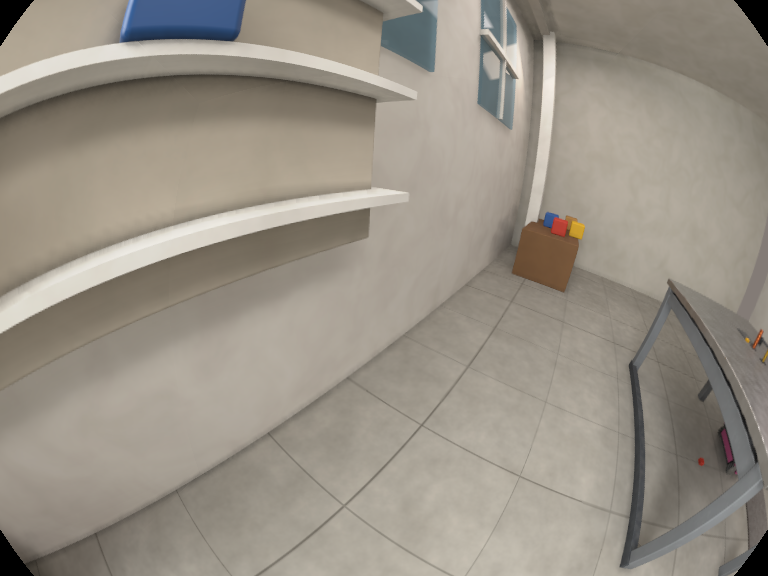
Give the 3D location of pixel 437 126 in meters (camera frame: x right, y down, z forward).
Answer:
(0.334, -1.007, 1.479)

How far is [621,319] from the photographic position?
2373 mm

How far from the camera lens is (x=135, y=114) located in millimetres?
283

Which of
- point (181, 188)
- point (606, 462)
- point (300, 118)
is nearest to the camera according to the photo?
point (181, 188)

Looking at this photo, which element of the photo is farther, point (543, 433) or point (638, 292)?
point (638, 292)

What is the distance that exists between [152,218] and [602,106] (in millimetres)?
5193

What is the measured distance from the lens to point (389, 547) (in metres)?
0.735

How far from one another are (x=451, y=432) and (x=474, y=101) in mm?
2340

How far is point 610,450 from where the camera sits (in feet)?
3.359

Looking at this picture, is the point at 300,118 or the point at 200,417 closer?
the point at 300,118

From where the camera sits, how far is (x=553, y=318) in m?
2.354

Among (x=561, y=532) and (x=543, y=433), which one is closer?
(x=561, y=532)

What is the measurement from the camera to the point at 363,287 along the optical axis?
1.449 meters

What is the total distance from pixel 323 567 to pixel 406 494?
49.4 cm

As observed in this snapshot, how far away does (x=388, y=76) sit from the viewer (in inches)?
40.20

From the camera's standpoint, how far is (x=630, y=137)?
2.503m

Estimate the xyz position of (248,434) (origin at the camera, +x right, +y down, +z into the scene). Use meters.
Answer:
(-0.657, 0.710, 1.081)

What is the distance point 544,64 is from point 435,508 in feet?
16.084

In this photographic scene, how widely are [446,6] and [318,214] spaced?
181.8 cm

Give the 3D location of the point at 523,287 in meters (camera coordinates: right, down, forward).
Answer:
(1.648, -0.006, 2.944)

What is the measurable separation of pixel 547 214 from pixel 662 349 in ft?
7.722

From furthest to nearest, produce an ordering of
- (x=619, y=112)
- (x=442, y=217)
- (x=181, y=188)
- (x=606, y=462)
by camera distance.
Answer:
(x=619, y=112), (x=442, y=217), (x=606, y=462), (x=181, y=188)

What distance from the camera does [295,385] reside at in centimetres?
126.0
